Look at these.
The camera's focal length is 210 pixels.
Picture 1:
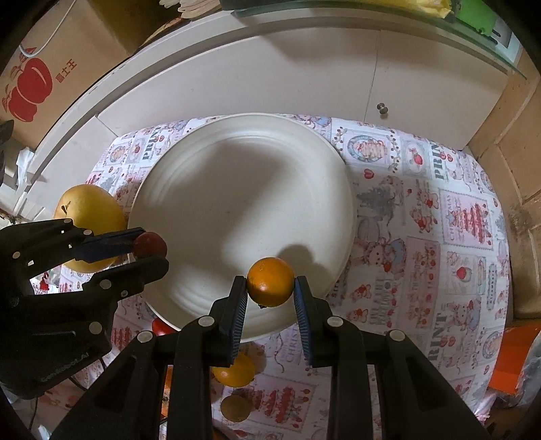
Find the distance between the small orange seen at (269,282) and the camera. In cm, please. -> 11.0 cm.
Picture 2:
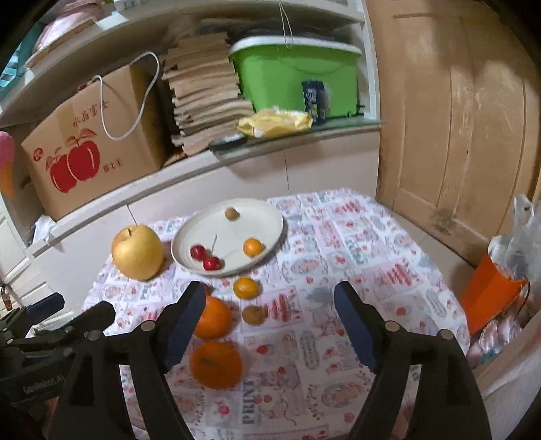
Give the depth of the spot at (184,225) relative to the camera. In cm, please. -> That's 37.4 cm.
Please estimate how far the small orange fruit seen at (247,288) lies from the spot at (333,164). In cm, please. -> roughly 52.9 cm
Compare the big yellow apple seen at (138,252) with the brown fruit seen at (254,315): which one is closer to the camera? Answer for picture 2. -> It's the brown fruit.
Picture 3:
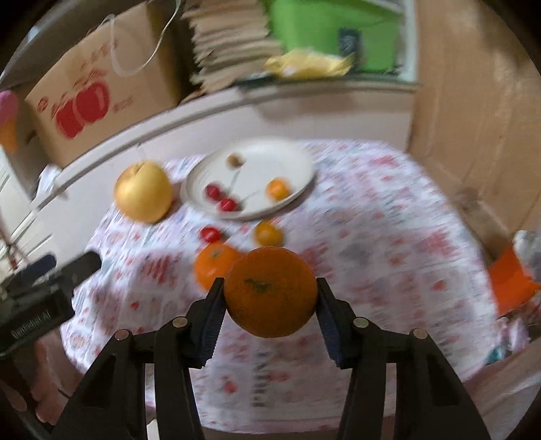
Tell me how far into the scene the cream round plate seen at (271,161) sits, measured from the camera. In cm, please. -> Approximately 32.6 cm.
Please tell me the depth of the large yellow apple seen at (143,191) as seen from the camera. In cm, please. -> Its depth is about 22.9 cm.
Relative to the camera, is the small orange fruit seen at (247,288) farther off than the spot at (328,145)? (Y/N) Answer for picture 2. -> N
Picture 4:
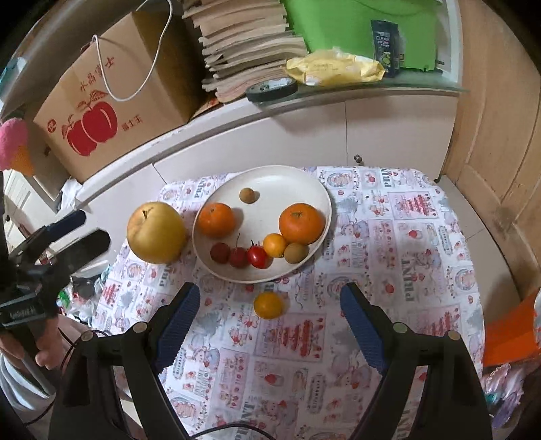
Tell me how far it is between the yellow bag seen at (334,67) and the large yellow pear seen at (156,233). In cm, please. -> Estimated: 36.9 cm.
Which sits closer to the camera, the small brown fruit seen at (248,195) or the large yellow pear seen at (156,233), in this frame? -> The large yellow pear is closest.
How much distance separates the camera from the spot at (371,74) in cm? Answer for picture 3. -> Around 42.1 cm.
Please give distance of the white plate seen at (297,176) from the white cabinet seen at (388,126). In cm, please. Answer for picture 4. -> About 32.1 cm apart.
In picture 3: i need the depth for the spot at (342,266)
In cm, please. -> It's roughly 19.3 cm from the lens.
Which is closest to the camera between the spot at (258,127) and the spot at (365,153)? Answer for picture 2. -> It's the spot at (258,127).
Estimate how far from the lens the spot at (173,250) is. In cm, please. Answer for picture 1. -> 17.1 cm.
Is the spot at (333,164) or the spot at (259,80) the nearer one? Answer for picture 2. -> Closer: the spot at (259,80)
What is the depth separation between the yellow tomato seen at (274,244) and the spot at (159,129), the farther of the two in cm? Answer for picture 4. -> Just about 11.0 cm.
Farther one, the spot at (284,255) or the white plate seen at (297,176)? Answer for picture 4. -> It's the white plate seen at (297,176).
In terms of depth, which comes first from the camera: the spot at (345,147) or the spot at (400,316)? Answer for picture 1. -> The closer one is the spot at (400,316).
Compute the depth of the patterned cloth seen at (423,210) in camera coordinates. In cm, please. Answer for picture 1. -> Close to 14.1 cm.
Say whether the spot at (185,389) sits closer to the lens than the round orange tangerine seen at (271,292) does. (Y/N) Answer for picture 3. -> Y
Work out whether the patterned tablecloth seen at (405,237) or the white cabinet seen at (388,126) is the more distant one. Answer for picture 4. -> The white cabinet sits farther back.
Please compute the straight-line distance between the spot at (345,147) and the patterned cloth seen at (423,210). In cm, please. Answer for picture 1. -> My estimate is 9.0 cm.
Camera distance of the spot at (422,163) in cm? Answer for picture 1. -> Depth: 15.1 cm.
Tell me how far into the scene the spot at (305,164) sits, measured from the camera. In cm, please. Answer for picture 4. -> Approximately 46.5 cm.
